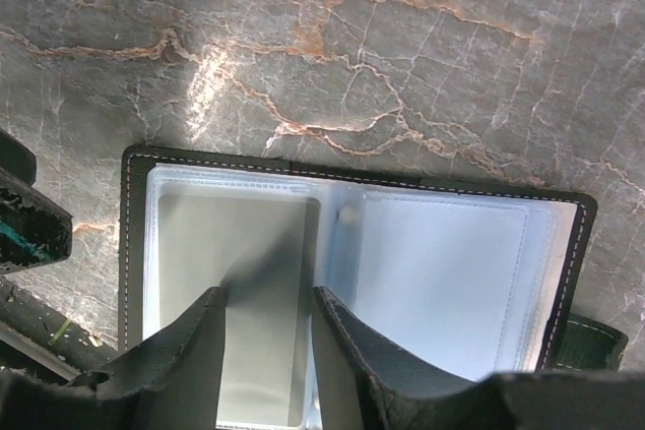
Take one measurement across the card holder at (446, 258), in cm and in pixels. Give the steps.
Physical span ≈ 15.7 cm
Edges: (122, 281), (562, 324)
Span in pixels = sqrt((562 - 122)^2 + (324 - 281)^2) = 442 px
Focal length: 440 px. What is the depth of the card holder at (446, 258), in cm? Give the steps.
Depth = focal length * physical span / span in pixels = 440 * 15.7 / 442 = 15.6 cm
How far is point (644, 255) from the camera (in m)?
0.146
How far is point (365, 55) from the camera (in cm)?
13.8
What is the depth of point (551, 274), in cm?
14.7
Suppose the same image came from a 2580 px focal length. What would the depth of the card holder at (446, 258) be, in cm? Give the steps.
Depth = focal length * physical span / span in pixels = 2580 * 15.7 / 442 = 91.6 cm
